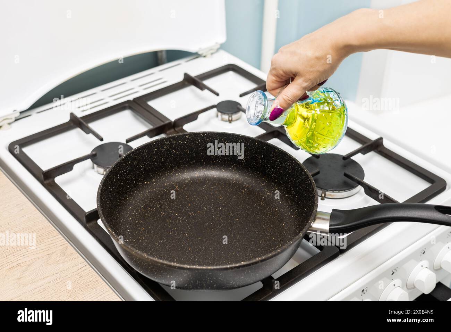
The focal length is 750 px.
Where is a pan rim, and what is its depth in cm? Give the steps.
Position in the image: (213, 267)
Edges: (100, 218), (316, 211)
Span in pixels = sqrt((316 - 100)^2 + (218 - 211)^2) = 216 px
Actual span ≈ 25.3 cm
Depth = focal length * actual span / span in pixels = 750 * 25.3 / 216 = 87.8 cm
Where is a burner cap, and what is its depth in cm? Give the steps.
Position in the image: (334, 175)
Edges: (303, 162), (360, 187)
Span in pixels = sqrt((360 - 303)^2 + (187 - 162)^2) = 62 px
Actual span ≈ 9.2 cm
Depth = focal length * actual span / span in pixels = 750 * 9.2 / 62 = 111.3 cm
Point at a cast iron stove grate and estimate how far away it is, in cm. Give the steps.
Position in the image: (176, 127)
Edges: (9, 149), (441, 190)
Span in pixels = sqrt((441 - 9)^2 + (190 - 149)^2) = 434 px
Actual span ≈ 65.1 cm
Depth = focal length * actual span / span in pixels = 750 * 65.1 / 434 = 112.5 cm
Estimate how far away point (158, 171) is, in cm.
112.6
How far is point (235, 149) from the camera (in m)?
1.121
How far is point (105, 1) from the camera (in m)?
1.270
